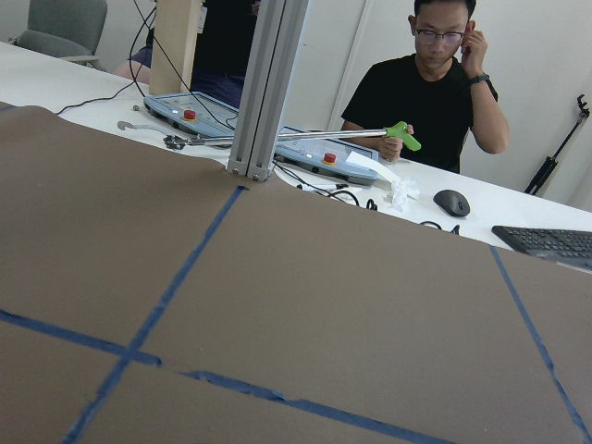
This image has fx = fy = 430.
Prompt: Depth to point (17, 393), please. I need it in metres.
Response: About 0.282 metres

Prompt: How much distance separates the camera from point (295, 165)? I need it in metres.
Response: About 1.029 metres

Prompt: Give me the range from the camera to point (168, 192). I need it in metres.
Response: About 0.569 metres

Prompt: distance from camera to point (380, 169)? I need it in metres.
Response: About 1.073 metres

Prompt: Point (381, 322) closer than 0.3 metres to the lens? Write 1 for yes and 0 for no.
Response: 0

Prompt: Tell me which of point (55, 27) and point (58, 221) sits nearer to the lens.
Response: Point (58, 221)

